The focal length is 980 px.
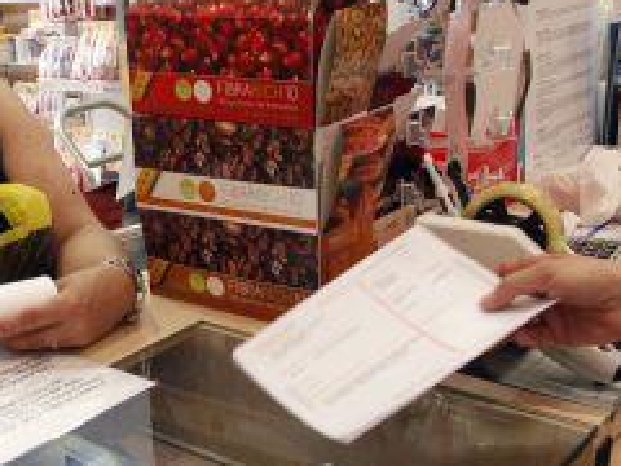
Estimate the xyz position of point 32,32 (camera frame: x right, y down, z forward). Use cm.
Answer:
(-166, -120, 566)

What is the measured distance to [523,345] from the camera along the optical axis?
4.17 feet

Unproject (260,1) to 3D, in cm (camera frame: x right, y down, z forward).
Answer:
(-7, -33, 140)

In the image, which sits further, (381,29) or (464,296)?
(381,29)

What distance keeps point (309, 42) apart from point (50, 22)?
445 cm

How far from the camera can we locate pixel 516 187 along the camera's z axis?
55.2 inches

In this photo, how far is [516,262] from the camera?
4.09ft

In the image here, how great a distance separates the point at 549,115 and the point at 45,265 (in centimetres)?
114

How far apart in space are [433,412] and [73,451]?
16.6 inches

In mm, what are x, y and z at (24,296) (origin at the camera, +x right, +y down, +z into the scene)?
(-389, 87, 1292)

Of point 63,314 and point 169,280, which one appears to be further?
point 169,280

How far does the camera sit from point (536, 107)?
2121 mm

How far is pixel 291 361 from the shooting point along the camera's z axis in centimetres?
117

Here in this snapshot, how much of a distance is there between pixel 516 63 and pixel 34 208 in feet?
3.45

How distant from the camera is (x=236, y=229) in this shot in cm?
146

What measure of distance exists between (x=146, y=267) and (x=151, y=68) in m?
0.36

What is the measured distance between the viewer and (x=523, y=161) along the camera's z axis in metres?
2.14

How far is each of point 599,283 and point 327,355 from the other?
32cm

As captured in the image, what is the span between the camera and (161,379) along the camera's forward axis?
50.8 inches

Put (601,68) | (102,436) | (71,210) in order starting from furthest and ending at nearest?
(601,68)
(71,210)
(102,436)

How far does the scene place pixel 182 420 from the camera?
48.6 inches

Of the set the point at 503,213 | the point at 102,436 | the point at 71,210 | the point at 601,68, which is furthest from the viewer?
the point at 601,68

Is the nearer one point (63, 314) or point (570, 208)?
point (63, 314)
